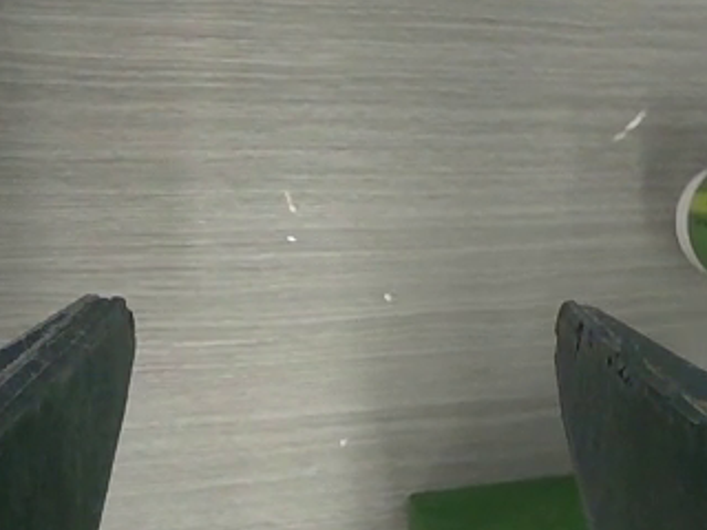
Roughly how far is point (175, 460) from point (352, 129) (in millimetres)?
175

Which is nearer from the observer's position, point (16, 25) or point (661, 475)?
point (661, 475)

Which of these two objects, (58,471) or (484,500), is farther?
(484,500)

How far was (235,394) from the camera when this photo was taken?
0.41m

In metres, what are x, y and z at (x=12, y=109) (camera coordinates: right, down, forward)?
(-0.149, -0.068, 0.375)

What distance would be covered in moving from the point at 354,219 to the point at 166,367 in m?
0.11

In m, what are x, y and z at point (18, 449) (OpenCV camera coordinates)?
(-0.038, 0.021, 0.099)

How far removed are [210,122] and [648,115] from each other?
23.0cm

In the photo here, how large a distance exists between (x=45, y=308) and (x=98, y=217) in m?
0.05

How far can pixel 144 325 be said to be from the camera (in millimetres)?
397

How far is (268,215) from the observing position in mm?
408

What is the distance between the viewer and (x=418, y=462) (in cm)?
43.7

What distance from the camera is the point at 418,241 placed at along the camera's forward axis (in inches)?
16.83

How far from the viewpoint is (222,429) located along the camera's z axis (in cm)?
41.1

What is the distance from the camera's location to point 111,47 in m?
0.38

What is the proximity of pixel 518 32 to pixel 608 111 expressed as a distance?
65mm

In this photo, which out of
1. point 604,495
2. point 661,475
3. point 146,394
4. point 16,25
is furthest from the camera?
point 146,394

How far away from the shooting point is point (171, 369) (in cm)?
40.2

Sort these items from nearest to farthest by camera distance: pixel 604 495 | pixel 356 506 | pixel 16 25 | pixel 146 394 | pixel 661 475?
pixel 661 475
pixel 604 495
pixel 16 25
pixel 146 394
pixel 356 506

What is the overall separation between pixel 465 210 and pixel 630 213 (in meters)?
0.09

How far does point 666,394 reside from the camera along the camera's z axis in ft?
0.33

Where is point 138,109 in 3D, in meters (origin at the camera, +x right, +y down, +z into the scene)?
(-0.097, -0.071, 0.389)

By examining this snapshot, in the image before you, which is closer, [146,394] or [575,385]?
[575,385]
